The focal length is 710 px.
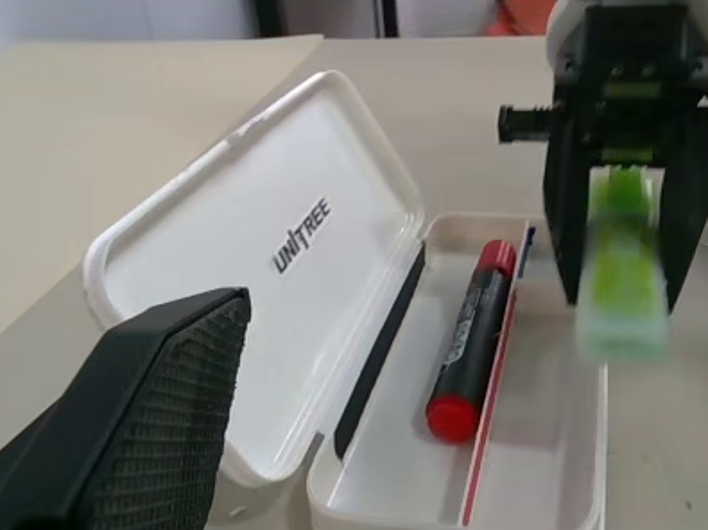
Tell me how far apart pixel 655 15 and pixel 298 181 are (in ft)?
0.464

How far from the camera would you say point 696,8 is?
0.674 ft

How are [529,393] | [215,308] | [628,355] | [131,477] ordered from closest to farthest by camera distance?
[131,477] < [215,308] < [628,355] < [529,393]

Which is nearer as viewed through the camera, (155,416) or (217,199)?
(155,416)

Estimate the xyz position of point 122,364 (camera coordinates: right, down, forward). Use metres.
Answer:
(-0.023, 0.010, 0.075)

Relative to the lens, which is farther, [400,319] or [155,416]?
[400,319]

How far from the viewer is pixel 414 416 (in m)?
0.257

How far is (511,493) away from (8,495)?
0.594ft

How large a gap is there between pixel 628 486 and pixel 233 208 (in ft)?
0.517

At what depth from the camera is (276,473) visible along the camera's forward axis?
204mm

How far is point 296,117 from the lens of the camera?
0.971 ft

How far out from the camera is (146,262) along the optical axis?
0.669ft

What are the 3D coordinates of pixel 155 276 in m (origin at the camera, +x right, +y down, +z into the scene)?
(-0.055, 0.003, 0.204)

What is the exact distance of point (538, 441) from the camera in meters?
0.236

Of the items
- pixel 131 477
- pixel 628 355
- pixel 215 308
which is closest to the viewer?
pixel 131 477

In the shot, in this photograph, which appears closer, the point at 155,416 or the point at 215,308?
the point at 155,416

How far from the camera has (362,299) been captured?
0.282 metres

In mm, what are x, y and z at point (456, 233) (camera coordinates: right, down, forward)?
(51, -16, 351)

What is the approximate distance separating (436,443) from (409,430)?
0.012m

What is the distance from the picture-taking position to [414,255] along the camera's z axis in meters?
0.325

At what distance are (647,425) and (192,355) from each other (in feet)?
0.655

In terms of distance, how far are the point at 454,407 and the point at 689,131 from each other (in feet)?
0.386

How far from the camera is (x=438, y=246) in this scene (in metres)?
0.346
